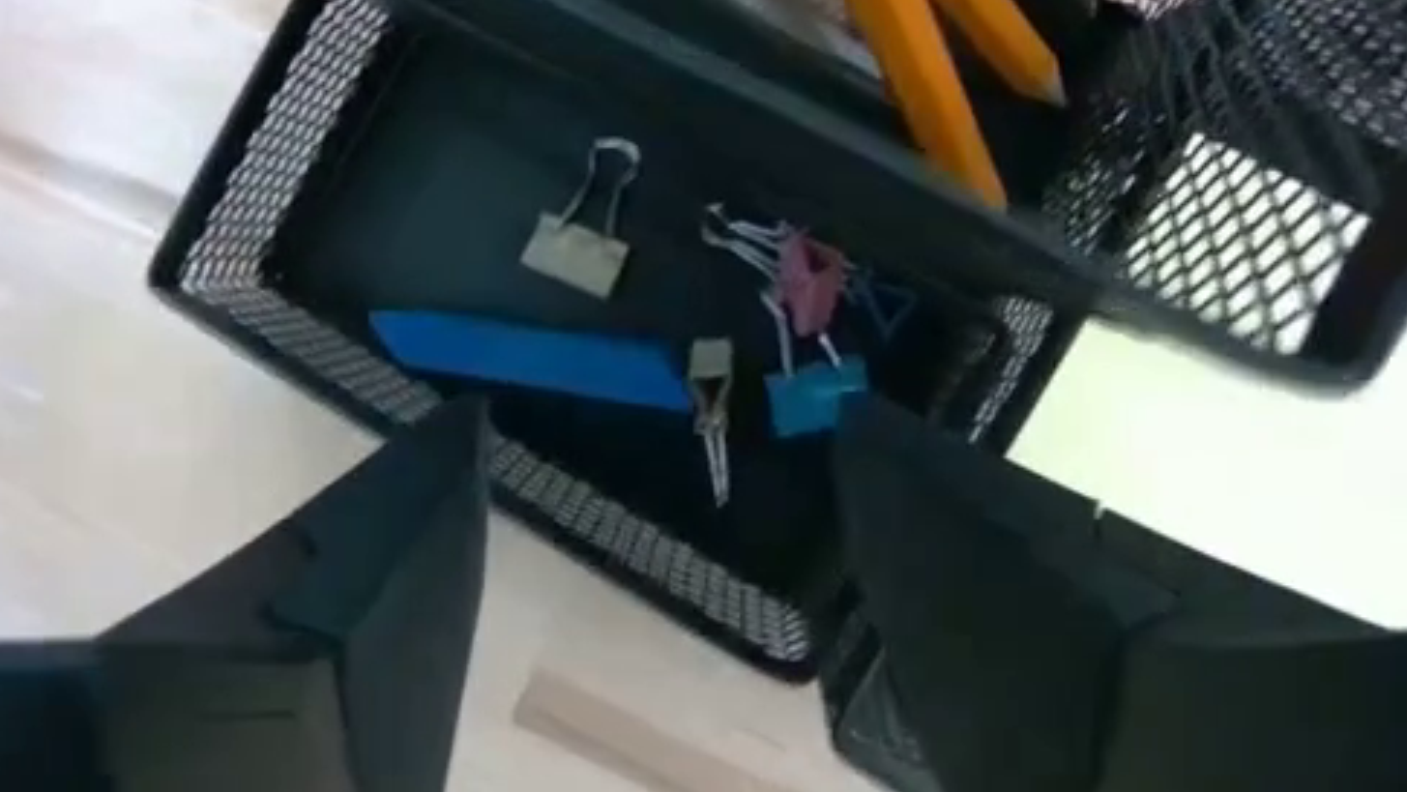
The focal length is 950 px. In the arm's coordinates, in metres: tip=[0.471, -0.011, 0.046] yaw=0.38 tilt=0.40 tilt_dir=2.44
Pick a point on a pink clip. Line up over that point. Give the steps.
Pink clip: pixel (810, 277)
Spot straight below the gripper: (712, 392)
Error right in the picture ≈ 0.015 m
Error up in the picture ≈ 0.019 m
Picture right, in the arm's axes = (cos(yaw), sin(yaw)) = (cos(0.38), sin(0.38)) = (0.929, 0.371)
Picture up, in the arm's axes = (-sin(yaw), cos(yaw)) = (-0.371, 0.929)
Move = error right × picture right + error up × picture up = 0.015 × (0.929, 0.371) + 0.019 × (-0.371, 0.929) = (0.007, 0.023) m
Target = tip + move = (0.471, -0.011) + (0.007, 0.023) = (0.478, 0.012) m
Length of the move = √(0.007² + 0.023²) = 0.024 m
Already lined up (within 0.02 m)? 0.024 ≥ 0.02, so no
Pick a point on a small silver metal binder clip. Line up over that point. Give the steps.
Small silver metal binder clip: pixel (578, 256)
Spot straight below the gripper: (712, 392)
Error right in the picture ≈ -0.021 m
Error up in the picture ≈ 0.021 m
Picture right, in the arm's axes = (cos(yaw), sin(yaw)) = (cos(0.38), sin(0.38)) = (0.929, 0.371)
Picture up, in the arm's axes = (-sin(yaw), cos(yaw)) = (-0.371, 0.929)
Move = error right × picture right + error up × picture up = -0.021 × (0.929, 0.371) + 0.021 × (-0.371, 0.929) = (-0.027, 0.012) m
Target = tip + move = (0.471, -0.011) + (-0.027, 0.012) = (0.444, 0.001) m
Length of the move = √((-0.027)² + 0.012²) = 0.030 m
Already lined up (within 0.02 m)? 0.030 ≥ 0.02, so no
